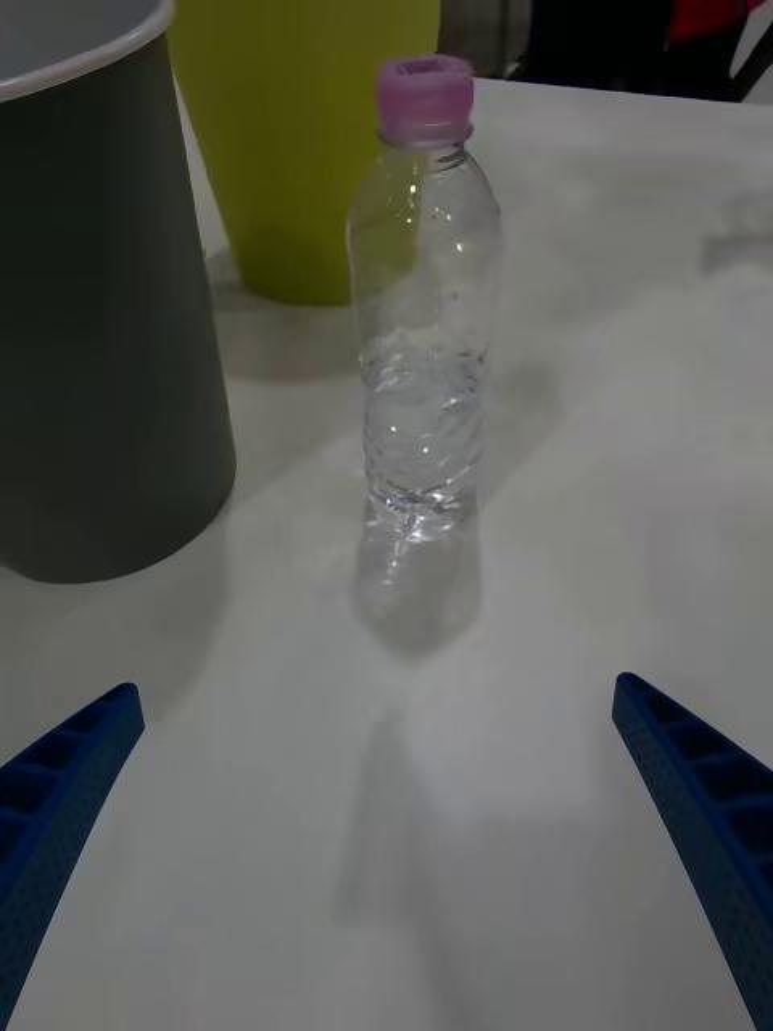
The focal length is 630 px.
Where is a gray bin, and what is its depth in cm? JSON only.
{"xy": [97, 324], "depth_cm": 23.2}
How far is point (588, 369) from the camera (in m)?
0.444
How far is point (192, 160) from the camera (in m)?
0.719
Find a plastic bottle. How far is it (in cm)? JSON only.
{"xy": [422, 324], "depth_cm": 25.9}
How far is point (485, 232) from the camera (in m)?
0.244
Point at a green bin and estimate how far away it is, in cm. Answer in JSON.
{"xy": [306, 144], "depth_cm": 41.0}
